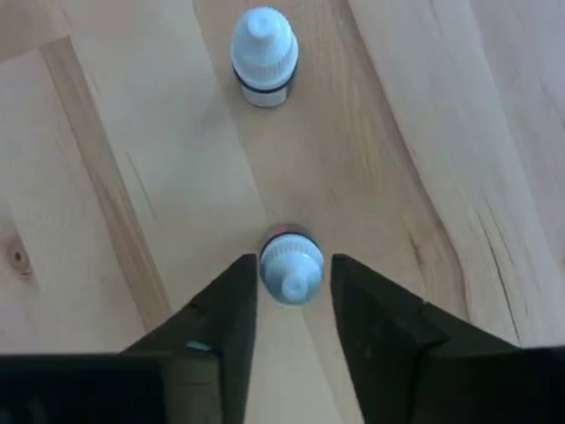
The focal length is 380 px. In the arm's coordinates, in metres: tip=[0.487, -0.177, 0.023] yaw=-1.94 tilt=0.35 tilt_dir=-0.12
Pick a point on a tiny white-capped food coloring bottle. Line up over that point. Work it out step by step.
Tiny white-capped food coloring bottle: pixel (291, 269)
Spot straight below the gripper: (302, 278)
Offset right in the picture ≈ -0.003 m
Offset up in the picture ≈ 0.004 m
Picture right, in the arm's axes = (cos(yaw), sin(yaw)) = (cos(-1.94), sin(-1.94)) = (-0.361, -0.933)
Picture up, in the arm's axes = (-sin(yaw), cos(yaw)) = (0.933, -0.361)
Move = offset right * picture right + offset up * picture up = -0.003 * (-0.361, -0.933) + 0.004 * (0.933, -0.361) = (0.005, 0.001) m
New position = tip + move = (0.487, -0.177) + (0.005, 0.001) = (0.492, -0.176) m
Distance to move = sqrt(0.005^2 + 0.001^2) = 0.005 m
Lined up to begin with (within 0.02 m)? 0.005 < 0.02, so yes
